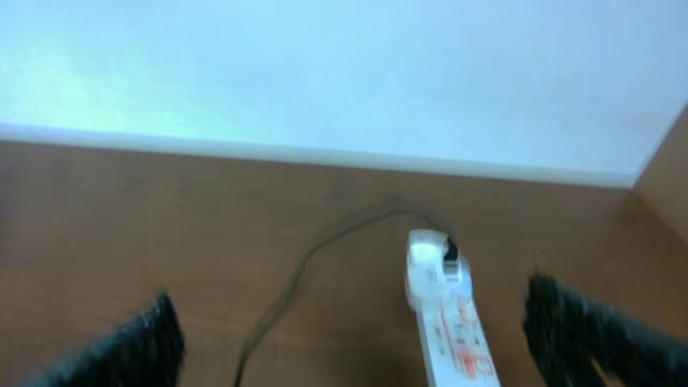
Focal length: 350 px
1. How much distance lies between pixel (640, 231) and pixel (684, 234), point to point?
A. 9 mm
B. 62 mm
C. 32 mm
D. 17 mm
B.
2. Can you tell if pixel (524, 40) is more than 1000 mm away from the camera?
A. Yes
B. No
B.
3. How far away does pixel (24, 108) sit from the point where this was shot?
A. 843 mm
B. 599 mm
B.
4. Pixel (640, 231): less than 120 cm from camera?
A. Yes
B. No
A.
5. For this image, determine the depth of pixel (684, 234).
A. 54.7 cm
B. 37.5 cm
A.
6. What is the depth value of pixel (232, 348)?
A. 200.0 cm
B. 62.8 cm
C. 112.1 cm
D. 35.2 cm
D.
